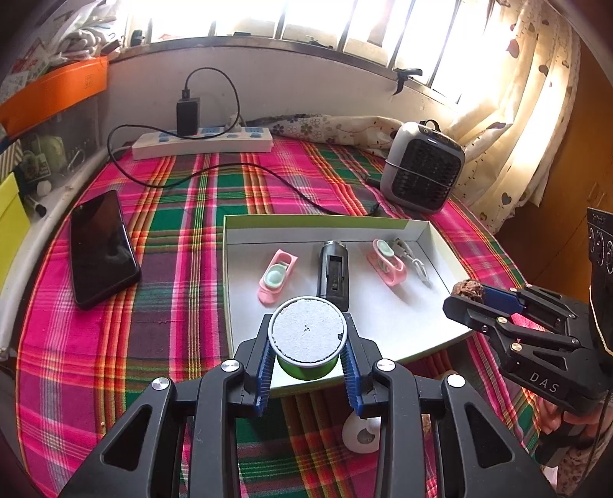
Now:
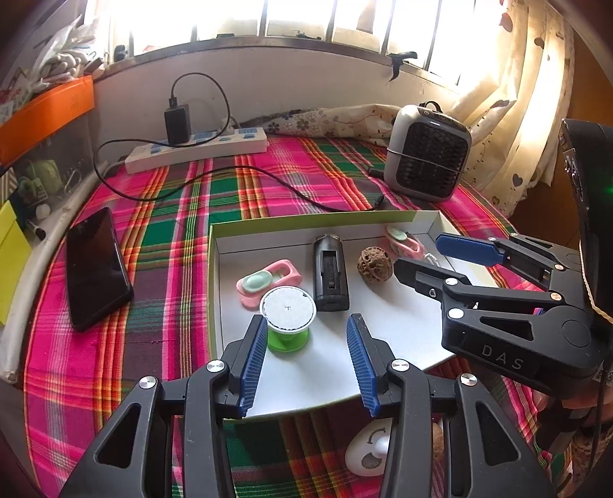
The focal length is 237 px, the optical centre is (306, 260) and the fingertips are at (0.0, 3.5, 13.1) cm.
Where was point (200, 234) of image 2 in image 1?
[208, 224]
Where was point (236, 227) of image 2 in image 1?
[247, 220]
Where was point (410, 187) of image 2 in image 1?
[404, 197]
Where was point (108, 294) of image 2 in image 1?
[115, 274]
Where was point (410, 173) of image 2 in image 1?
[405, 185]
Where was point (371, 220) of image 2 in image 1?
[368, 225]
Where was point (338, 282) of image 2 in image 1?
[341, 285]
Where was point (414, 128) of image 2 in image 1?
[413, 144]
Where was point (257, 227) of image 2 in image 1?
[266, 222]
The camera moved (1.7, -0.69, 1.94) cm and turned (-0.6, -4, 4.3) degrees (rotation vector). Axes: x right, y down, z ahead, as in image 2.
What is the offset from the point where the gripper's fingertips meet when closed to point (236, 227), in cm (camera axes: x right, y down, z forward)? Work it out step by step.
In image 1: (247, 220)
Lens distortion: small
Corrected for the turn = (247, 220) rotated by (0.6, 4, -4.3) degrees = (261, 222)
Shift in x = 261 - 236 = 25 px
Pixels from centre = 261 - 306 = -45 px
Depth = (focal length · move right - pixels from centre · move ahead) / shift = (237 · 1.7 - (-45) · 1.94) / 25 = (402.9 - (-87.3)) / 25 = 490.2 / 25 = 19.6 cm
Right of the camera ≈ -6.0 cm
Down from the camera ≈ -2.9 cm
From the fingertips = (right, down, depth) - fingertips = (-6.0, -2.9, 19.6) - (0.0, 3.5, 13.1) = (-6.0, -6.4, 6.5) cm
Between the fingers? no
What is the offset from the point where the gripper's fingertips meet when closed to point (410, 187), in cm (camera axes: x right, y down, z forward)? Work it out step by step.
In image 1: (404, 197)
Lens distortion: too large to triangulate
Estimated depth ≈ 29.9 cm
Right of the camera ≈ 14.7 cm
Down from the camera ≈ -10.4 cm
From the fingertips = (right, down, depth) - fingertips = (14.7, -10.4, 29.9) - (0.0, 3.5, 13.1) = (14.7, -13.9, 16.8) cm
Between the fingers? no
